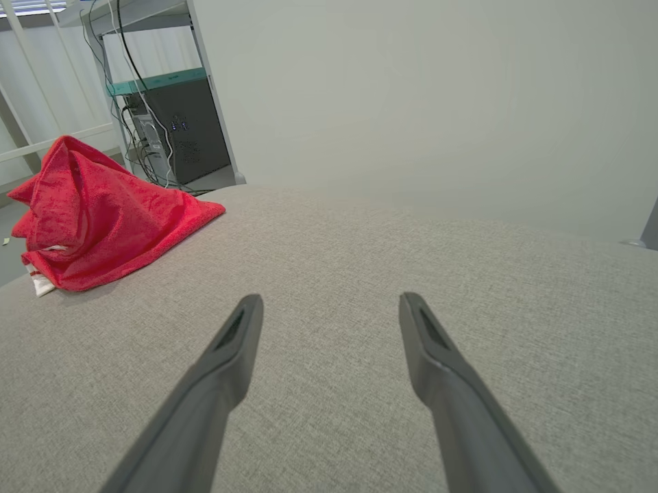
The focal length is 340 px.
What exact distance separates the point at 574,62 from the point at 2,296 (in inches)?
30.38

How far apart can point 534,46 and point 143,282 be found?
0.588 meters

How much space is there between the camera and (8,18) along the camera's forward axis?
1615 millimetres

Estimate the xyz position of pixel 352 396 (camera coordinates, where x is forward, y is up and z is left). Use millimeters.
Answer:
(177, -81, -13)

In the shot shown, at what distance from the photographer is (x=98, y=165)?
31.4 cm

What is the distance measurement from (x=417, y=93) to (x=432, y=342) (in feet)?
2.032

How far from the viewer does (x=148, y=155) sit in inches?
65.08

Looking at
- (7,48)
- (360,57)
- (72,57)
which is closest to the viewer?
(360,57)

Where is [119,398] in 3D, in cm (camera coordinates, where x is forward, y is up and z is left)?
(20.1, -9.5, 13.1)

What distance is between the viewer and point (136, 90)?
4.553 ft

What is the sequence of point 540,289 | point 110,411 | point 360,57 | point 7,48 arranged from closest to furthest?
point 110,411
point 540,289
point 360,57
point 7,48

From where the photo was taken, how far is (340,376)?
0.189m

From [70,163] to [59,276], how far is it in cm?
10.9

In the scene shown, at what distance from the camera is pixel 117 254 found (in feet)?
1.063

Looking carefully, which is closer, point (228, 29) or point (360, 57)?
point (360, 57)

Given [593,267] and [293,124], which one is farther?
[293,124]

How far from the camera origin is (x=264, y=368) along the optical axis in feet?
0.662

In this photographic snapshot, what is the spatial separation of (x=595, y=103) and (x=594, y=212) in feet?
0.533

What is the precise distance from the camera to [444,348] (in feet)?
0.269

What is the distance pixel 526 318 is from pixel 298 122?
2.311 ft

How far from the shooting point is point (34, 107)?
1800 mm

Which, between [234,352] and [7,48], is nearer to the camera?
[234,352]

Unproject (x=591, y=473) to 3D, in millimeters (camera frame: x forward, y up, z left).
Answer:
(130, -95, -110)
